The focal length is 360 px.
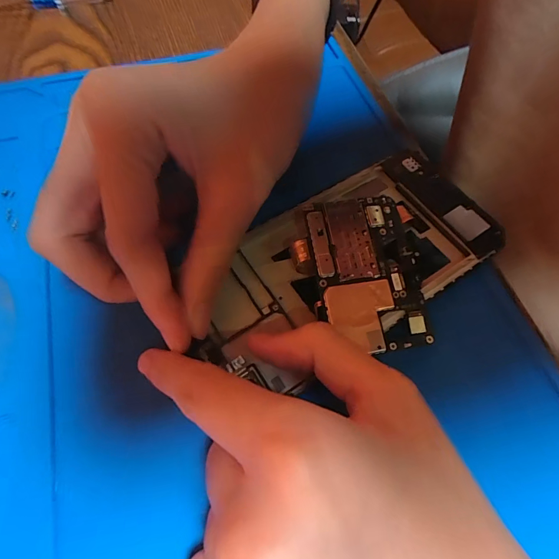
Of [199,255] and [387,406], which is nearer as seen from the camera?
[387,406]

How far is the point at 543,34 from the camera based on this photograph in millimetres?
195

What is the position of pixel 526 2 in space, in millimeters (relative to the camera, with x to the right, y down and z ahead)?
(135, -151, 188)

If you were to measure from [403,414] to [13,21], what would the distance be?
1.107ft

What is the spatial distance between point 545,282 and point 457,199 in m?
0.132

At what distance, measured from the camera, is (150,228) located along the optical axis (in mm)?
112

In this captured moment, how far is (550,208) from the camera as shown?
0.784 ft

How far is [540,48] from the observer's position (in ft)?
0.658

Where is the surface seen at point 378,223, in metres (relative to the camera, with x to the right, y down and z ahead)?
(0.043, -0.024, 0.151)

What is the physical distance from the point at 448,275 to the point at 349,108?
0.121 m

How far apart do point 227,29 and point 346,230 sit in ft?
0.641

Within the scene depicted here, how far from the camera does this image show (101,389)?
0.137 metres

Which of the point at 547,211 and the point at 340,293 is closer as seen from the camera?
the point at 340,293

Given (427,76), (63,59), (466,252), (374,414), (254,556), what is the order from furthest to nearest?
(427,76), (63,59), (466,252), (374,414), (254,556)

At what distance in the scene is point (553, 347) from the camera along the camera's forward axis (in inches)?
9.16

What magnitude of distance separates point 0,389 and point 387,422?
0.448 feet

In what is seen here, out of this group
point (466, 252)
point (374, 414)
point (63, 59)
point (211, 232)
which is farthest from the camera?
point (63, 59)

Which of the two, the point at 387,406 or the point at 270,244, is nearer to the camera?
the point at 387,406

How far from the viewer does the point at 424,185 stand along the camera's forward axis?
6.81 inches

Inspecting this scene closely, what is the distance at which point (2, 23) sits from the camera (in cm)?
24.2

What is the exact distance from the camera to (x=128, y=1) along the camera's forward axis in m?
0.259

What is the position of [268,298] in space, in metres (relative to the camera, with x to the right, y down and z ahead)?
(-0.004, 0.008, 0.149)
